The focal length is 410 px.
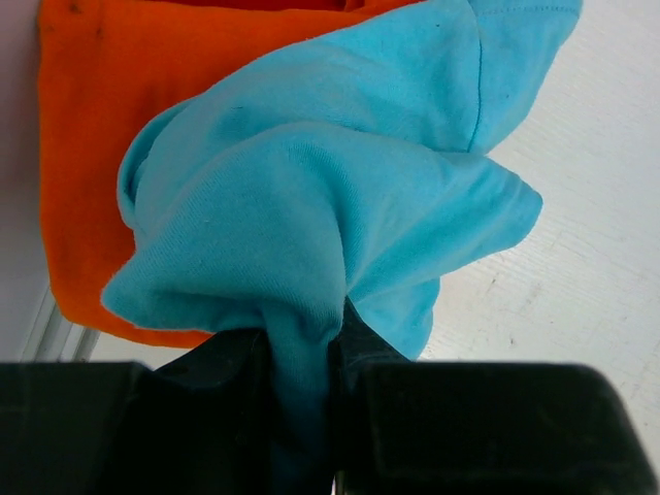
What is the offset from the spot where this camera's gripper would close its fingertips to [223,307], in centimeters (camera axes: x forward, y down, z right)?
(-4.5, -0.2, -2.0)

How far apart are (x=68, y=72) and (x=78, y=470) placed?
20.3 centimetres

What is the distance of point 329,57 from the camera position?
157 mm

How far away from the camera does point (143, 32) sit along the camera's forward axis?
188mm

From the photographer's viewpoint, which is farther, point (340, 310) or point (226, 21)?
point (226, 21)

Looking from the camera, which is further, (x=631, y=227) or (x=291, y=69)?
(x=631, y=227)

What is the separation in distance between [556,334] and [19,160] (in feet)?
1.139

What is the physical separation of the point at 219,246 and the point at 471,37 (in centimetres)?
15.1

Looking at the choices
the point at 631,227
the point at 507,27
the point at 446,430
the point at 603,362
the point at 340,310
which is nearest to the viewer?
the point at 446,430

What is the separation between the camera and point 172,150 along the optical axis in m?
0.138

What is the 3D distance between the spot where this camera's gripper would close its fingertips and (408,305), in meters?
0.078

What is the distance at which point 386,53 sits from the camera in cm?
17.0

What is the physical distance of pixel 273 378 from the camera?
7.4 cm

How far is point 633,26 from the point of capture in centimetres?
24.4

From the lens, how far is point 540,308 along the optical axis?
28.5 cm

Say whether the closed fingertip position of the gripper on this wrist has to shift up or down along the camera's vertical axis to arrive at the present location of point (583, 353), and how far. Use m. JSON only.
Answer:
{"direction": "down", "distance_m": 0.058}

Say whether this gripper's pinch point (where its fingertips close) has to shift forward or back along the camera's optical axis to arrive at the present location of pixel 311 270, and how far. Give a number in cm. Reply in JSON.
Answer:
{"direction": "back", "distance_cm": 4.9}

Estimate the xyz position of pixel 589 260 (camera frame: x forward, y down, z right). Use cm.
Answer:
(27.8, 0.6, 18.5)

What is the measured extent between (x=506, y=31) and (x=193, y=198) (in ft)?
0.522

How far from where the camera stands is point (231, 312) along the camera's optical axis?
105 mm

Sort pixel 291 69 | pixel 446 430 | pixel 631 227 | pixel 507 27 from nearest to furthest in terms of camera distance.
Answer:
pixel 446 430 → pixel 291 69 → pixel 507 27 → pixel 631 227

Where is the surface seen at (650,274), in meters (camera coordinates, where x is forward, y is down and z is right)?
(0.282, 0.016, 0.231)

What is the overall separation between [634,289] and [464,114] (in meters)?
0.206

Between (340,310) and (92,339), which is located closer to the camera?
(340,310)

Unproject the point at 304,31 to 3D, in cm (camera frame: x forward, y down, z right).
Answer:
(19.2, -10.5, -0.8)

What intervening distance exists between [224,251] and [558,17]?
0.587 ft

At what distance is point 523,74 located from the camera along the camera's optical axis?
7.21 inches
